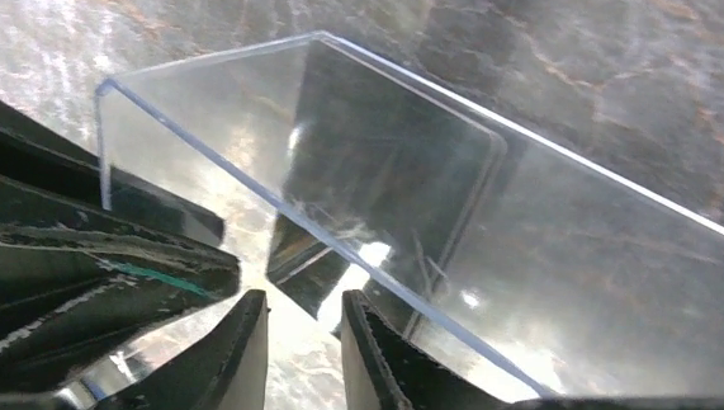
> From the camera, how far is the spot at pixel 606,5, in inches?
4.2 inches
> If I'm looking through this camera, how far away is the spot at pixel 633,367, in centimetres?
13.0 centimetres
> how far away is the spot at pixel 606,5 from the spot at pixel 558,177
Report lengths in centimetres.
3.5 centimetres
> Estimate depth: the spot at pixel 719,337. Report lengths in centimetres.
11.6 centimetres
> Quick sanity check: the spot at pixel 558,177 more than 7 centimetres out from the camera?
Yes
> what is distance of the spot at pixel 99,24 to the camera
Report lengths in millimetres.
200 millimetres
